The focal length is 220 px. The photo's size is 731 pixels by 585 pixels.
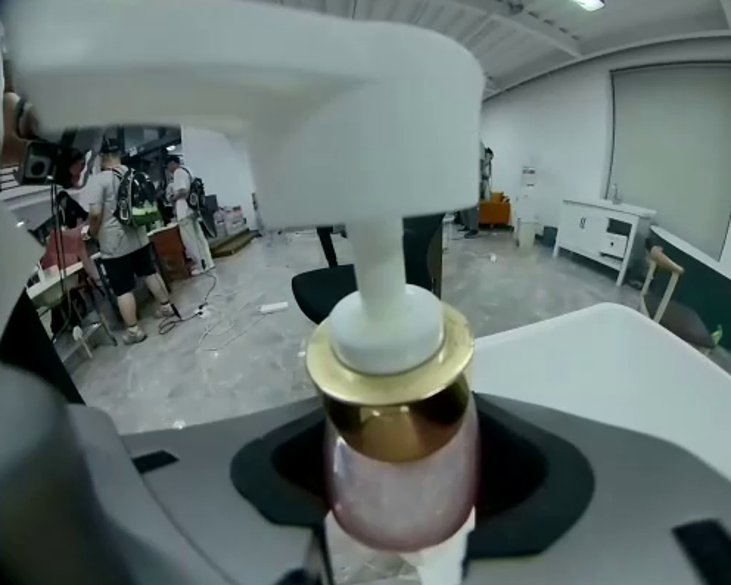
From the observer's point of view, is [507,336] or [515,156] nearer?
[507,336]

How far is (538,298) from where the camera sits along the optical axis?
1.588 metres

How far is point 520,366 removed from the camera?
1.195 ft

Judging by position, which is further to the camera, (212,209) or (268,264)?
(212,209)

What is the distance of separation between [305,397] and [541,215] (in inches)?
165.31

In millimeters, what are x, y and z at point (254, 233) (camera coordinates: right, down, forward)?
(-2673, -1368, 5094)

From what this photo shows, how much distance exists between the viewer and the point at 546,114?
2.299 metres

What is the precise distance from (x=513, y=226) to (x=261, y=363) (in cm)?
446.7

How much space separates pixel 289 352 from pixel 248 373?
278mm

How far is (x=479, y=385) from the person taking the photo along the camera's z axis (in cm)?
35.2

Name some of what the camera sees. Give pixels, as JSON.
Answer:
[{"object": "pump bottle", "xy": [395, 479]}]

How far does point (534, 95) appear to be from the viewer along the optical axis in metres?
2.364

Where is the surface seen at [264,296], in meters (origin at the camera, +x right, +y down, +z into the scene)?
(-0.991, 0.046, 2.158)

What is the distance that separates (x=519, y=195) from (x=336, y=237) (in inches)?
132.13

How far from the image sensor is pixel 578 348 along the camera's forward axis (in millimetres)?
355

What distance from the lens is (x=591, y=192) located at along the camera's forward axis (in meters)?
1.963

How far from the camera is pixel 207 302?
7.109 ft

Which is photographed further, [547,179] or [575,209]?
[547,179]
